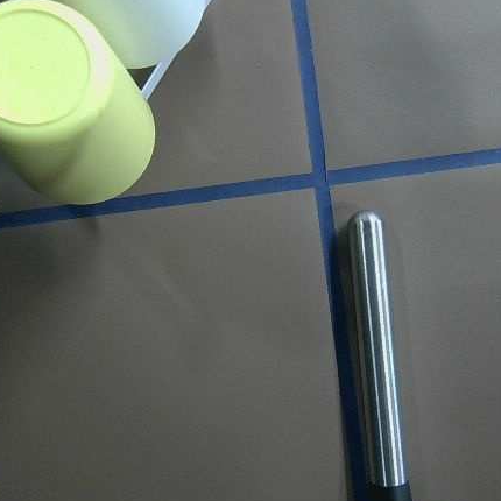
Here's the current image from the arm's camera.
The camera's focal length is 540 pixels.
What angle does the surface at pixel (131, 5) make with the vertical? Around 14 deg.
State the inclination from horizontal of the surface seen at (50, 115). Around 10 deg.
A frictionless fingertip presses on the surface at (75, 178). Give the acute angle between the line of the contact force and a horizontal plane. Around 12 deg.
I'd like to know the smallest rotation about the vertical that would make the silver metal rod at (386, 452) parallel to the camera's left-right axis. Around 85 deg.
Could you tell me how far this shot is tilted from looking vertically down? Around 3 deg.
